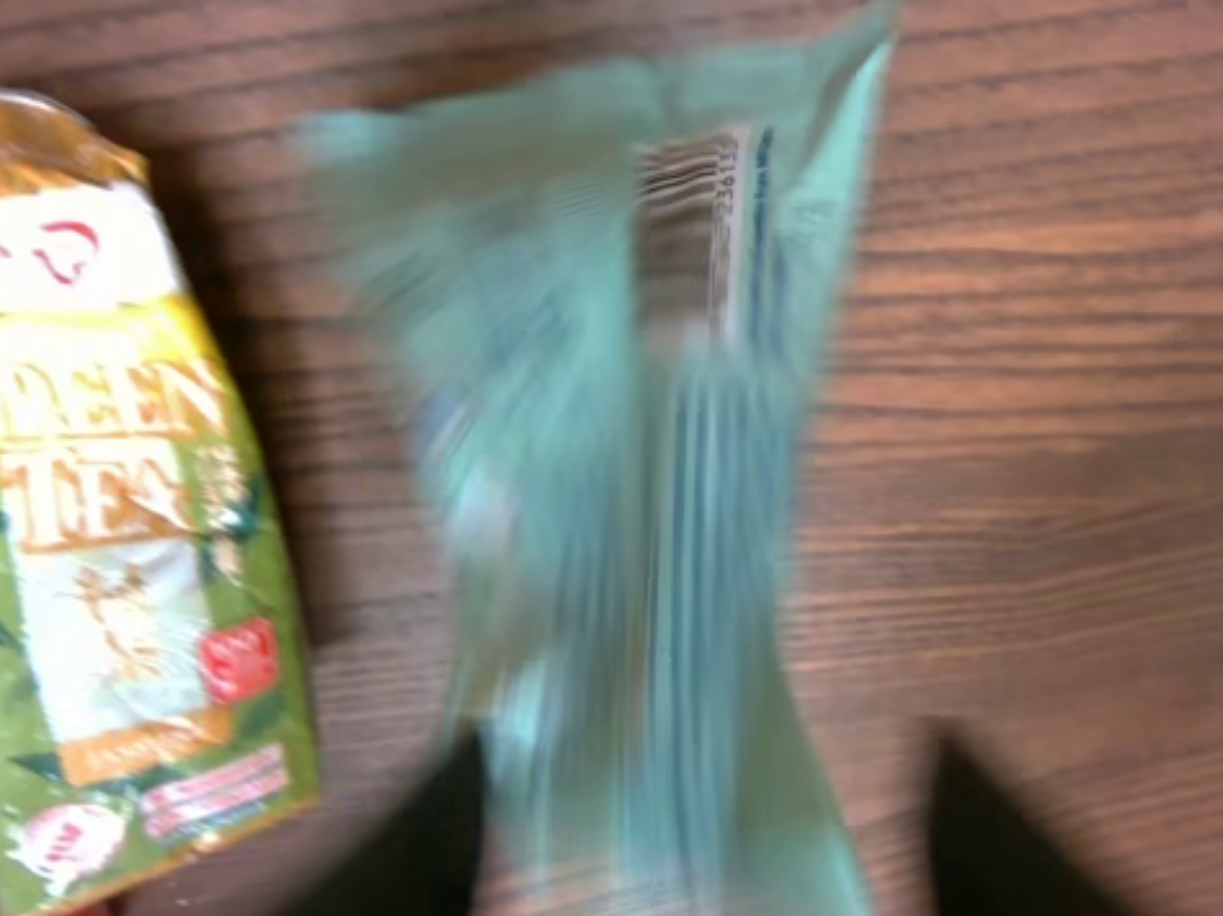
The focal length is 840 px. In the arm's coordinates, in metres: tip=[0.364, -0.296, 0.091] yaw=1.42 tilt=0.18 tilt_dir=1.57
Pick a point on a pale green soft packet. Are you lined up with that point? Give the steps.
Pale green soft packet: at (602, 416)
Where the gripper would land: (615, 437)
Offset right in the image: about -0.003 m
Offset up in the image: about 0.005 m
Image right, in the arm's axes = (cos(yaw), sin(yaw)) = (cos(1.42), sin(1.42)) = (0.150, 0.989)
Image up, in the arm's axes = (-sin(yaw), cos(yaw)) = (-0.989, 0.150)
Move = offset right * image right + offset up * image up = -0.003 * (0.150, 0.989) + 0.005 * (-0.989, 0.150) = (-0.005, -0.002) m
New position = tip + move = (0.364, -0.296) + (-0.005, -0.002) = (0.359, -0.298) m
Distance to move = sqrt((-0.005)^2 + (-0.002)^2) = 0.005 m
Lined up (within 0.02 m)? 0.005 < 0.02, so yes
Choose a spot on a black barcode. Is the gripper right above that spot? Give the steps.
Black barcode: at (687, 207)
Where the gripper would land: (615, 437)
Offset right in the image: about 0.016 m
Offset up in the image: about 0.048 m
Image right, in the arm's axes = (cos(yaw), sin(yaw)) = (cos(1.42), sin(1.42)) = (0.150, 0.989)
Image up, in the arm's axes = (-sin(yaw), cos(yaw)) = (-0.989, 0.150)
Move = offset right * image right + offset up * image up = 0.016 * (0.150, 0.989) + 0.048 * (-0.989, 0.150) = (-0.045, 0.023) m
New position = tip + move = (0.364, -0.296) + (-0.045, 0.023) = (0.319, -0.273) m
Distance to move = sqrt((-0.045)^2 + 0.023^2) = 0.051 m
Lined up (within 0.02 m)? 0.051 >= 0.02, so no
